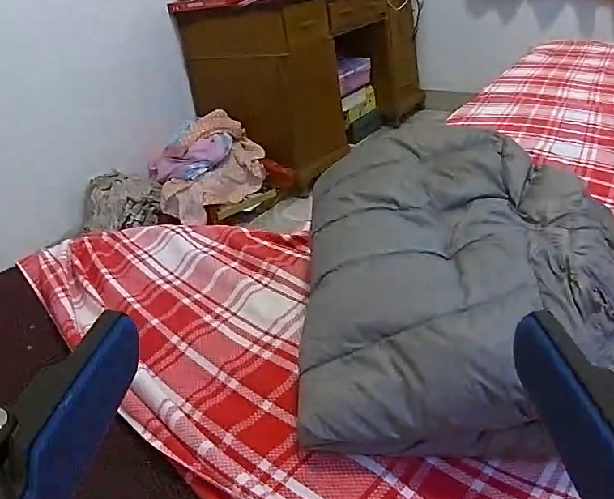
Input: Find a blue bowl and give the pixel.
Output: I can't answer that: there isn't a blue bowl in the photo.
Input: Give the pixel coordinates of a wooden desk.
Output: (296, 70)
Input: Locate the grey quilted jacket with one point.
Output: (441, 289)
